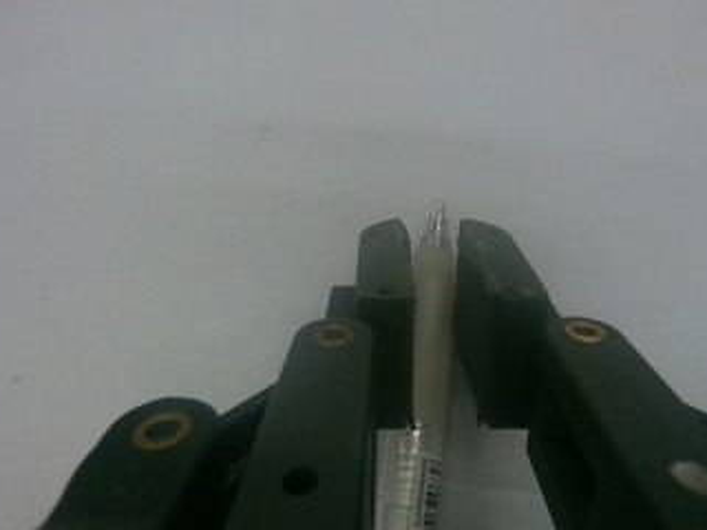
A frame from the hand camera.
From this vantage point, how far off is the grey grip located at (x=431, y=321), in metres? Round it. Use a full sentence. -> The distance between the lens and the grey grip located at (x=431, y=321) is 0.09 metres.
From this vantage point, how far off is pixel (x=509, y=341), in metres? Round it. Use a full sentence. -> The distance between the lens and pixel (x=509, y=341) is 0.07 metres.
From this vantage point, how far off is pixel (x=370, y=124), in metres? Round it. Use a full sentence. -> The distance between the lens and pixel (x=370, y=124) is 0.14 metres.
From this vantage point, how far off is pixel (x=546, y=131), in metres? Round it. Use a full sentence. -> The distance between the lens and pixel (x=546, y=131) is 0.13 metres.
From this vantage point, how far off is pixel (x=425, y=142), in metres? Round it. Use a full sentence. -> The distance between the lens and pixel (x=425, y=142) is 0.13 metres.
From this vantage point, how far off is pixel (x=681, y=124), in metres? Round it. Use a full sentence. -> The distance between the lens and pixel (x=681, y=124) is 0.13 metres.
